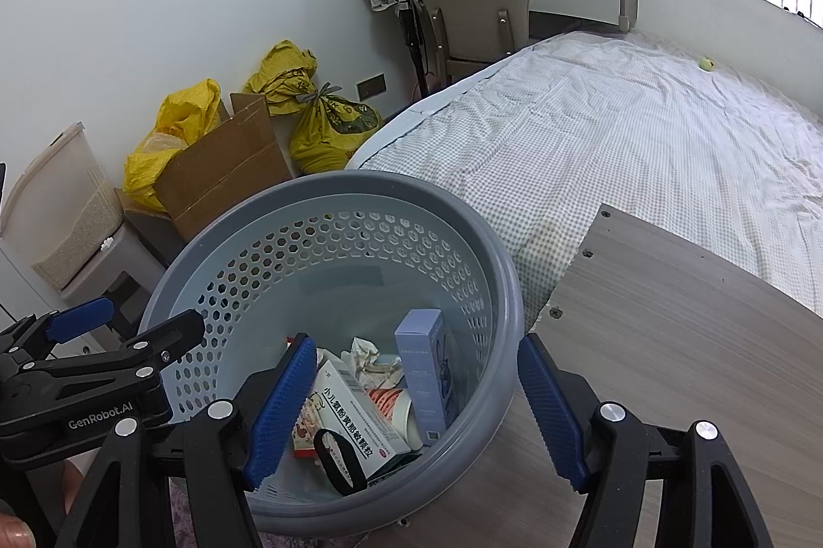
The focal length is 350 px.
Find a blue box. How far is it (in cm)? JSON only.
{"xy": [424, 372], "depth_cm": 30.7}
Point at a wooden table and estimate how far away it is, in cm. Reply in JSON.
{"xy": [671, 355], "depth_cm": 16.4}
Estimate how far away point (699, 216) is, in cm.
34.8
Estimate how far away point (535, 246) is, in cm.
37.3
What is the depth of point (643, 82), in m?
0.653
